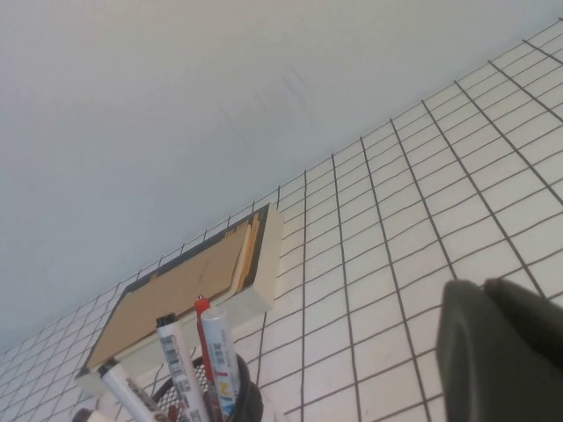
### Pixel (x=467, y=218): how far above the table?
Its height is 0 mm.

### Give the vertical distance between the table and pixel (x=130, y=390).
It's 122 mm up.

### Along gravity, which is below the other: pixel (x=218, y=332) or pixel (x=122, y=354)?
Pixel (x=122, y=354) is lower.

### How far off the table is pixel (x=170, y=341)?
Its height is 126 mm.

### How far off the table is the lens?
It's 272 mm up.

